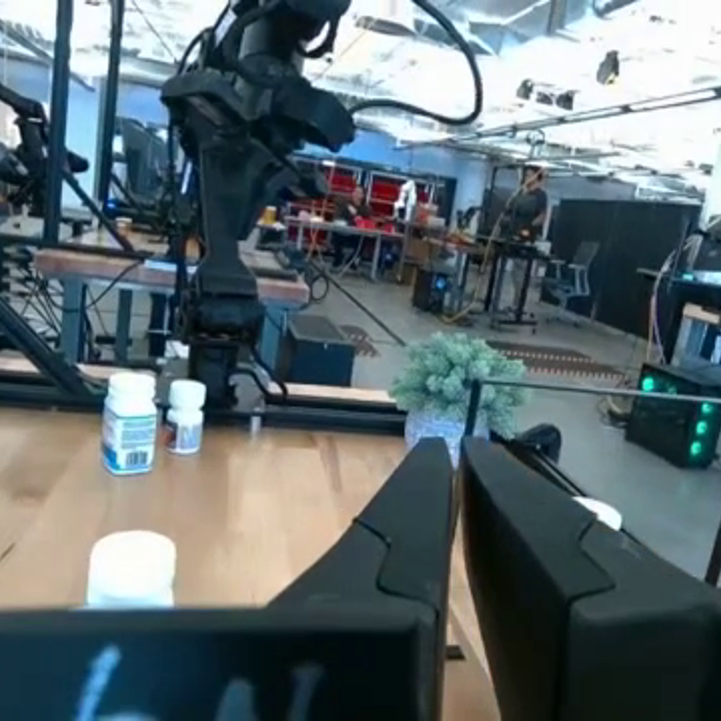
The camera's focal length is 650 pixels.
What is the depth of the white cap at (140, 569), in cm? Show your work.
Real size ≈ 3.8 cm
Endpoints: (89, 569), (175, 569)
Apparent size = 175 − 89 = 86 px
Distance from the camera = focal length × real size ÷ apparent size = 650 × 3.8 ÷ 86 = 28.7 cm
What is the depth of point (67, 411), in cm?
70.6
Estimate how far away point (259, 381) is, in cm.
78.7
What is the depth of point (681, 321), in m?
3.897
